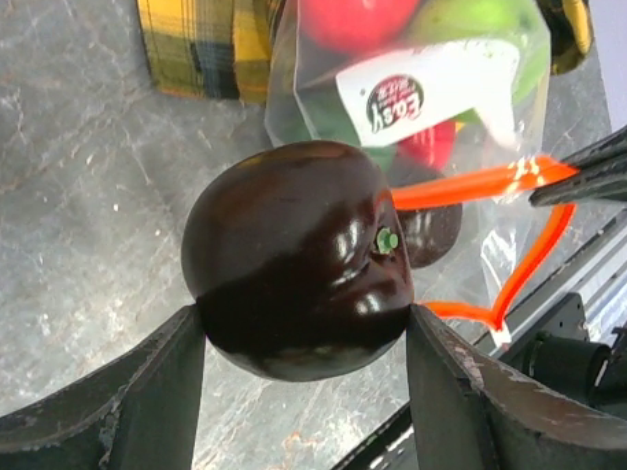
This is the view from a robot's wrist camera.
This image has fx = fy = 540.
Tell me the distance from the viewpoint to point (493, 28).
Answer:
About 277 millimetres.
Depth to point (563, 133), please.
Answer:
About 565 millimetres.
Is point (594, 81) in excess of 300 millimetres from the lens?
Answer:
Yes.
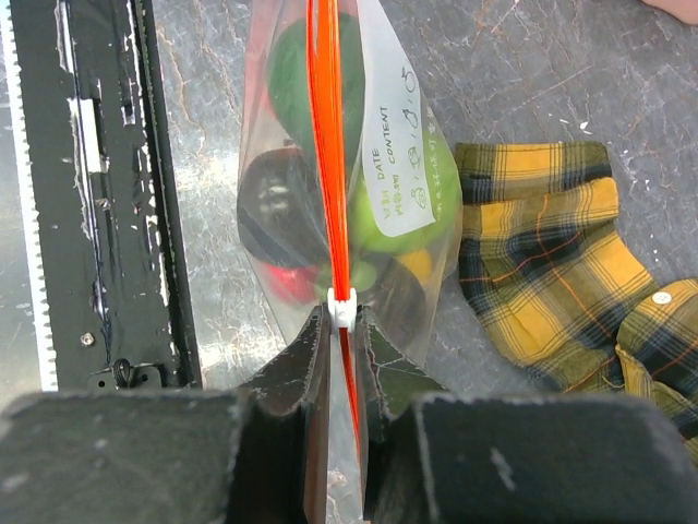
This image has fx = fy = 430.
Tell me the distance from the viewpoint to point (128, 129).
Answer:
About 395 millimetres.
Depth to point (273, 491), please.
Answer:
About 36 millimetres.
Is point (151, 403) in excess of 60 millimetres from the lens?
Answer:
No.
